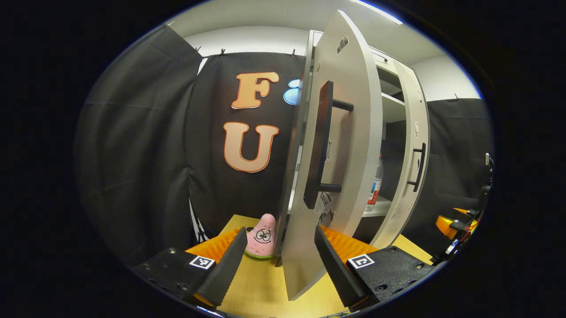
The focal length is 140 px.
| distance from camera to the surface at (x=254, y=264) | 16.1 in |
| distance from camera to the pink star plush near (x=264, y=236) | 18.6 in |
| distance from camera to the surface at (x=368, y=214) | 15.1 in |
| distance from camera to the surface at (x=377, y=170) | 15.0 in |
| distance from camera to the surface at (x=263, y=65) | 29.0 in |
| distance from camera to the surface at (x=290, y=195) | 14.7 in |
